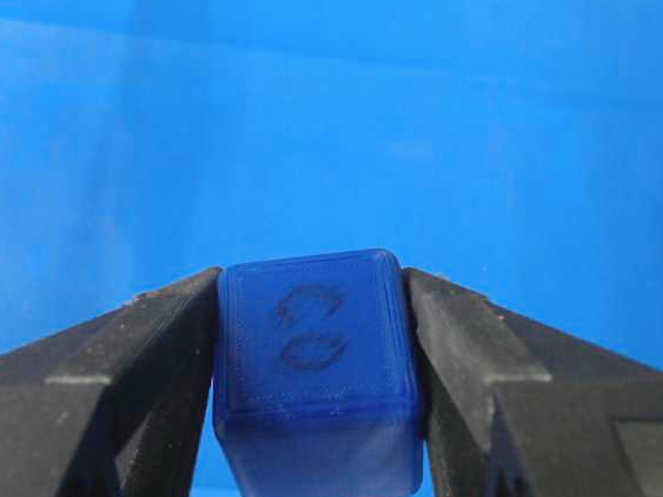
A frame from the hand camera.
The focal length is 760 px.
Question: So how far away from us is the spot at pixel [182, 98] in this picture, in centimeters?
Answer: 48.9 cm

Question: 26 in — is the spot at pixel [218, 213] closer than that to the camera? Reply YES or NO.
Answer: YES

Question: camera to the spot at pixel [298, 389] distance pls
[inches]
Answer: 5.2 in

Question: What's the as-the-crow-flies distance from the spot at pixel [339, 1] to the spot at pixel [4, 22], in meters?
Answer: 0.228 m

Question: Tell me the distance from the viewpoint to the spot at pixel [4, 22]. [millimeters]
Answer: 501 mm

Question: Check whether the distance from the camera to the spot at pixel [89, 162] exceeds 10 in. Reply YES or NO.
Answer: YES

